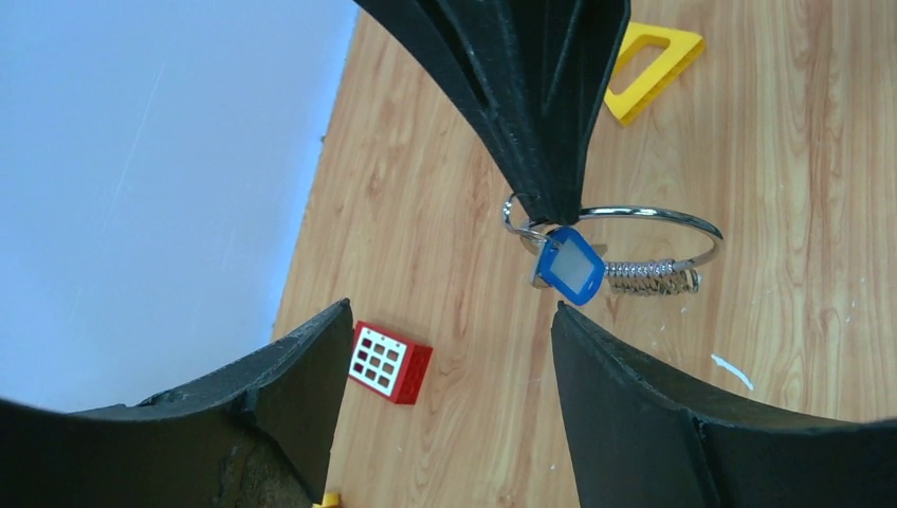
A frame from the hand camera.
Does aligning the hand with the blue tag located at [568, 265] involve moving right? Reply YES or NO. YES.
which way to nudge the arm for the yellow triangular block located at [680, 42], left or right Right.
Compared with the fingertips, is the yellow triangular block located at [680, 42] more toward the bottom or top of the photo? Top.
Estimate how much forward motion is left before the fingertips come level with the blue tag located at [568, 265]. 19 mm.
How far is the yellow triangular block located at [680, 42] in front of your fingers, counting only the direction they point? 326 mm.
